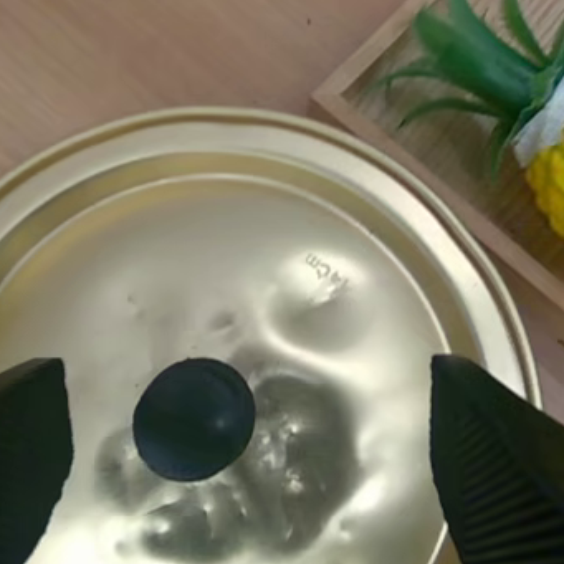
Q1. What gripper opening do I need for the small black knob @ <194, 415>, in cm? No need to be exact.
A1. 3 centimetres.

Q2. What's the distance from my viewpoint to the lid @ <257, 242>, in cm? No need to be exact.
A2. 18 centimetres.

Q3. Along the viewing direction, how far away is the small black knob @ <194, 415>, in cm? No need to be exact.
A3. 14 centimetres.

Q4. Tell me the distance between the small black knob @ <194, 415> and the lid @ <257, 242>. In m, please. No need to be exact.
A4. 0.06 metres.

